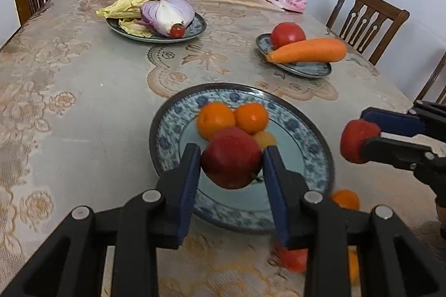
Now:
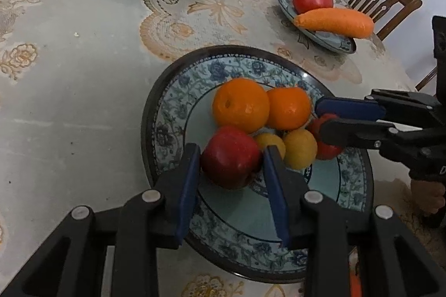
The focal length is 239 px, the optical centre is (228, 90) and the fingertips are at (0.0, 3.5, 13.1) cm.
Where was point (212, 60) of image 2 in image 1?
[198, 95]
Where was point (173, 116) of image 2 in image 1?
[171, 131]
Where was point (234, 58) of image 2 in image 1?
[215, 92]
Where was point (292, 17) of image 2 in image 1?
[267, 55]
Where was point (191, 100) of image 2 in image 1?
[184, 122]
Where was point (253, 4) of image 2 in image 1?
[236, 50]
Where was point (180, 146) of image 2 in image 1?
[176, 150]
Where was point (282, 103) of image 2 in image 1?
[244, 115]
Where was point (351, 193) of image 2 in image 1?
[315, 180]
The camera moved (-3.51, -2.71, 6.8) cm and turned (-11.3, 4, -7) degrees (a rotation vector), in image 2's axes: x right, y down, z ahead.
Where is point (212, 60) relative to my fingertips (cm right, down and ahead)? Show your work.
In image 1: (198, 95)
Lens distortion: small
Corrected for the turn = (198, 95) rotated by (11.3, -4, 7) degrees = (183, 42)
Disparity in x = 183 - 212 = -29 px
Pixels from centre = 183 - 228 = -45 px
Depth = (focal length * move right - pixels from centre * move ahead) / disparity = (239 * (-3.51) - (-45) * 6.8) / (-29) = (-838.89 - (-306)) / (-29) = -532.89 / (-29) = 18.4 cm
Right of the camera = (x - centre x) * depth / focal length = (212 - 228) * 18.4 / 239 = -1.2 cm
Down from the camera = (y - centre y) * depth / focal length = (60 - 90) * 18.4 / 239 = -2.3 cm
From the fingertips = (right, down, depth) - fingertips = (-1.2, -2.3, 18.4) - (0.0, 3.5, 13.1) = (-1.2, -5.8, 5.3) cm
Between the fingers? no
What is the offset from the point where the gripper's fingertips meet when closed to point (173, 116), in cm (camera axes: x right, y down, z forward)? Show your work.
In image 1: (171, 131)
Lens distortion: small
Corrected for the turn = (171, 131) rotated by (11.3, -4, 7) degrees = (152, 76)
Disparity in y = 76 - 116 = -40 px
Pixels from centre = 76 - 90 = -14 px
Depth = (focal length * move down - pixels from centre * move ahead) / disparity = (239 * (-2.71) - (-14) * 6.8) / (-40) = (-647.69 - (-95.2)) / (-40) = -552.49 / (-40) = 13.8 cm
Right of the camera = (x - centre x) * depth / focal length = (173 - 228) * 13.8 / 239 = -3.2 cm
Down from the camera = (y - centre y) * depth / focal length = (116 - 90) * 13.8 / 239 = 1.5 cm
From the fingertips = (right, down, depth) - fingertips = (-3.2, 1.5, 13.8) - (0.0, 3.5, 13.1) = (-3.2, -2.0, 0.7) cm
Between the fingers? maybe
